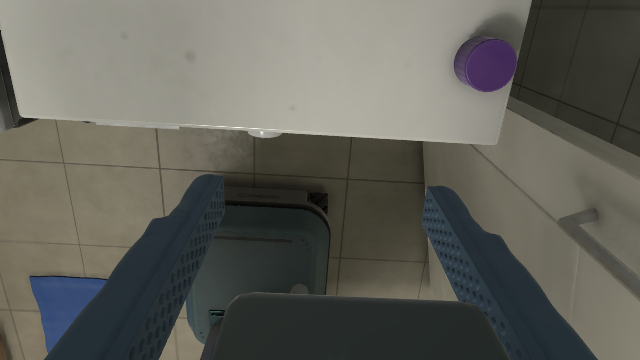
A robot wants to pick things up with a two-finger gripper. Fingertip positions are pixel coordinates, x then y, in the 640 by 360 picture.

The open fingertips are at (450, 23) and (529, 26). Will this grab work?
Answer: No

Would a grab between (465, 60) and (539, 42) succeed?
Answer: No

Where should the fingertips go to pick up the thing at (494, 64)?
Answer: [[465, 94], [496, 28]]

